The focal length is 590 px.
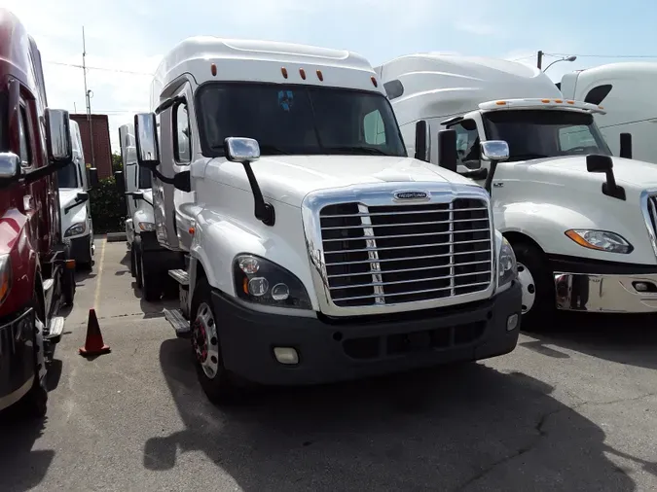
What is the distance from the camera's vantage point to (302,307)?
144 inches

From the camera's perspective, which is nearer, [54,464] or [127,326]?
[54,464]

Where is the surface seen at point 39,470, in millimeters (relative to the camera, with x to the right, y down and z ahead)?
(-1742, 1352, 3531)

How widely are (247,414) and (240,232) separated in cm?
132

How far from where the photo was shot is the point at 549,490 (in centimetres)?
321

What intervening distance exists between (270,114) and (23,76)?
231 centimetres

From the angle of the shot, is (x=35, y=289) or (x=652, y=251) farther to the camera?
(x=652, y=251)

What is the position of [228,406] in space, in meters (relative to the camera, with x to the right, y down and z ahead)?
(-0.74, 1.18, 4.30)

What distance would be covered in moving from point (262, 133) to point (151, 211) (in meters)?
4.59

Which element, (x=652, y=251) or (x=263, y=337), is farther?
(x=652, y=251)

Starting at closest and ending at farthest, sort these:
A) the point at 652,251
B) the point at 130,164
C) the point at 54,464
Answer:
the point at 54,464, the point at 652,251, the point at 130,164

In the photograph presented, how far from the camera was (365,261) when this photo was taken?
373 cm

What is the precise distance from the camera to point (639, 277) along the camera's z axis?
17.8 feet

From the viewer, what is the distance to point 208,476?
11.2ft

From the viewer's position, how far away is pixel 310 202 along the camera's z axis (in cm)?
371

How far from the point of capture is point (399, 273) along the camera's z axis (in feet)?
12.6

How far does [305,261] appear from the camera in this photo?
12.1 feet

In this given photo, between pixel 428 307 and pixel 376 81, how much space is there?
109 inches

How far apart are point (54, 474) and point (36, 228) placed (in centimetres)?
246

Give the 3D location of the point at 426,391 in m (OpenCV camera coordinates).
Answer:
(0.78, 1.15, 4.65)

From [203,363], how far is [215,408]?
1.14 feet

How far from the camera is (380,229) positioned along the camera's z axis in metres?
3.79

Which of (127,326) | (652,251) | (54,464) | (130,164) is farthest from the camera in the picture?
(130,164)
